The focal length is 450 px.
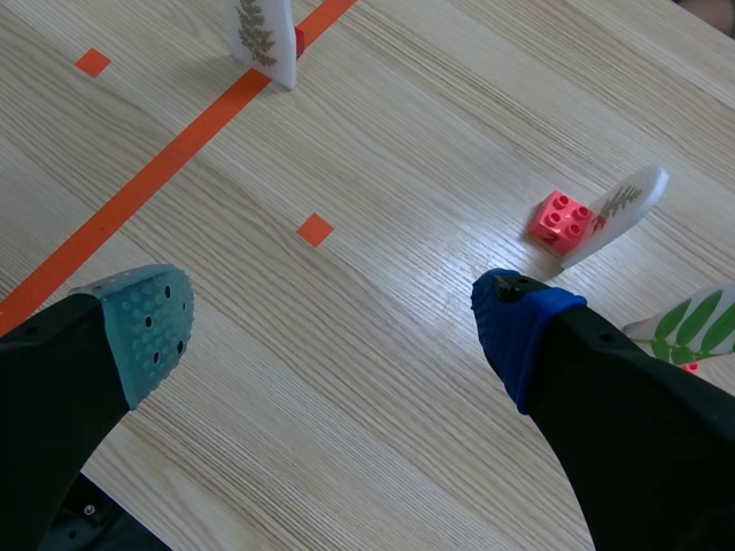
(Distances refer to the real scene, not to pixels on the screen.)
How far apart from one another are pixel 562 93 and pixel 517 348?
14.28 inches

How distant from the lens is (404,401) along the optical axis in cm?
30.3

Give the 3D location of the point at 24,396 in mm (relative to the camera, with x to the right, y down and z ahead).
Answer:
(-58, 20, 73)

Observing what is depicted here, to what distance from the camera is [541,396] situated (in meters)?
0.100

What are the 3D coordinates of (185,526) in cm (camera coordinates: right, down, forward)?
(-11.3, 15.1, 26.5)

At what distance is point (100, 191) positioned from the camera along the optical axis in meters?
0.315

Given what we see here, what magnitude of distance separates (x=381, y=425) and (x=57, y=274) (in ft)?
0.779

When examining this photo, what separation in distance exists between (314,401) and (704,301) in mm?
246

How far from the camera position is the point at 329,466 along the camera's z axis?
28.5 centimetres

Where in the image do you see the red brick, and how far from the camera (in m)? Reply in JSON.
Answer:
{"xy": [559, 217], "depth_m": 0.330}

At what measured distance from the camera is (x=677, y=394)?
0.065 metres

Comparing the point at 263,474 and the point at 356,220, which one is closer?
the point at 263,474

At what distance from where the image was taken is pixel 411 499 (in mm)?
286

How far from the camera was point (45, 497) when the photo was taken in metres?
0.078

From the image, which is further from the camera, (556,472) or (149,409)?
(556,472)

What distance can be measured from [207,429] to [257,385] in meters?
0.041

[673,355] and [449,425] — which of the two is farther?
[449,425]

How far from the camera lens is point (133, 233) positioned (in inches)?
12.20
